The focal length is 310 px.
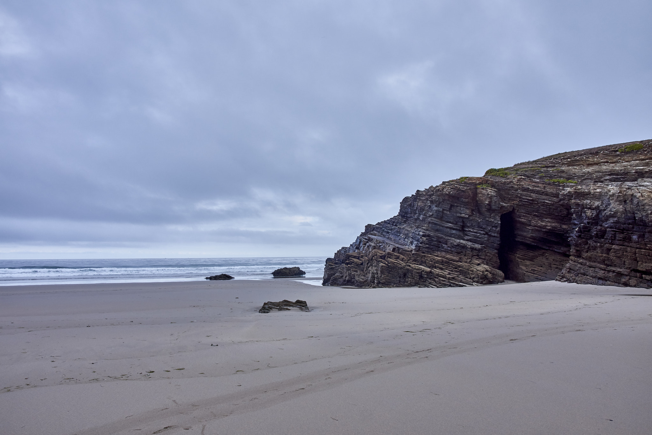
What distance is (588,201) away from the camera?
62.1 feet

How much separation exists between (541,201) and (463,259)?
6635mm

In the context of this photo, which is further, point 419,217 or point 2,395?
point 419,217

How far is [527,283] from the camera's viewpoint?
723 inches

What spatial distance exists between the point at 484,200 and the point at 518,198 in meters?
2.34

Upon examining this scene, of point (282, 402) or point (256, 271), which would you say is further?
point (256, 271)

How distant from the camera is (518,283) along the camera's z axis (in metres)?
19.4

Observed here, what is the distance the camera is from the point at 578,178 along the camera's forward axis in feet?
73.8

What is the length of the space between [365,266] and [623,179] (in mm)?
17853

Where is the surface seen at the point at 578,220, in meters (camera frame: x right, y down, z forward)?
(15.63, 0.18, 19.45)

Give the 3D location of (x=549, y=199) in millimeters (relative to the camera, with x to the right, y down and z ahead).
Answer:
(15301, -1241, 21531)

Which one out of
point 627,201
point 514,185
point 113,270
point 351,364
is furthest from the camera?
point 113,270

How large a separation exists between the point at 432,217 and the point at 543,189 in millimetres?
7674

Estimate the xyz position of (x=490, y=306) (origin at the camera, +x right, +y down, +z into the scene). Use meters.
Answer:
(5.77, 3.13, 11.05)

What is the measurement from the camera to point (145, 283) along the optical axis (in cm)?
2589

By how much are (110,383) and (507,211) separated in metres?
24.9

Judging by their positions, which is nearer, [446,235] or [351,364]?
[351,364]

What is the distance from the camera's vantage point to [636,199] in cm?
1677

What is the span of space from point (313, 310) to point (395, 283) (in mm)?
11957

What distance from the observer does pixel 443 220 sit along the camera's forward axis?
23.8m

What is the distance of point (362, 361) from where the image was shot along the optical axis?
4.87 meters

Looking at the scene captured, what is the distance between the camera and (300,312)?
10.7 metres

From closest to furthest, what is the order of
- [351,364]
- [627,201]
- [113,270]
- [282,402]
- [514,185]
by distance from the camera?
[282,402]
[351,364]
[627,201]
[514,185]
[113,270]
